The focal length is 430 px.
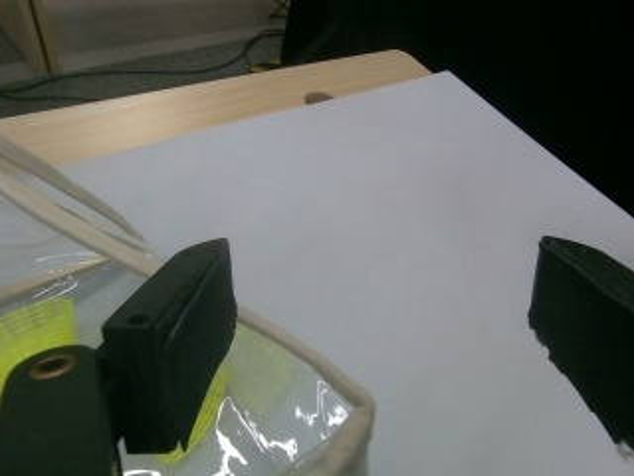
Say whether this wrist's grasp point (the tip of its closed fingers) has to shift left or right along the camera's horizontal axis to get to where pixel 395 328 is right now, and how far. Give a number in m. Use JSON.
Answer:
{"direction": "right", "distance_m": 0.052}

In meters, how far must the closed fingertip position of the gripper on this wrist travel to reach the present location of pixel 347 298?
0.271

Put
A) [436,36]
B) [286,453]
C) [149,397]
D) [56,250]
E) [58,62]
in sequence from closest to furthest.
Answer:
[149,397] < [286,453] < [56,250] < [436,36] < [58,62]

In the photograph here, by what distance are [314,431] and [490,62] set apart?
100.2 cm

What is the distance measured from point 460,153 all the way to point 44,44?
4.675 ft

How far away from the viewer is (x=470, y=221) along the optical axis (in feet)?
1.576

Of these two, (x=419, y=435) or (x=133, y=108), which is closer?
(x=419, y=435)

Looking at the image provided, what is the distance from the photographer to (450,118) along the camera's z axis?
60.3 cm

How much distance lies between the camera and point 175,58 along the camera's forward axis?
1659 millimetres

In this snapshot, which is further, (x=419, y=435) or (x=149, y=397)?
(x=419, y=435)

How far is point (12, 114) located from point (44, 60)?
233 millimetres

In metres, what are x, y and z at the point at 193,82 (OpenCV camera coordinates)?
(-0.452, -0.572, 1.602)

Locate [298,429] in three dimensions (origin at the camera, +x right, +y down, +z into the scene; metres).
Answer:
(-0.013, 0.135, 0.303)

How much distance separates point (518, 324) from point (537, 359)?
37 mm

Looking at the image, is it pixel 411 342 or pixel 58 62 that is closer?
pixel 411 342

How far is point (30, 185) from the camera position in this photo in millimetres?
376

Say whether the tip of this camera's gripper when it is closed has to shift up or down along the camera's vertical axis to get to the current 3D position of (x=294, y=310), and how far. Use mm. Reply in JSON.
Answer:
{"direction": "down", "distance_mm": 53}

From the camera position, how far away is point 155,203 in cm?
39.5

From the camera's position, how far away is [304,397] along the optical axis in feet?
1.042

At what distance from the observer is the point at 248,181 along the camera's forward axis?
1.433ft

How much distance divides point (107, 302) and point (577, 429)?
39.4 cm

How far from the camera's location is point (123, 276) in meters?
0.342

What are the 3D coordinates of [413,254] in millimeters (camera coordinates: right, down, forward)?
(97, 17, 428)

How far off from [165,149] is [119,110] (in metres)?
0.099

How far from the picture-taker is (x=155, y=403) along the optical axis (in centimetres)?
6.6

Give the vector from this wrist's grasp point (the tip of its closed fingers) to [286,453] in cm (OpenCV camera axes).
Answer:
(-3.7, 13.8, 17.9)

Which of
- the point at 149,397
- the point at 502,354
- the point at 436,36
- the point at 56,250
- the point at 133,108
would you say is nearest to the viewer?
the point at 149,397
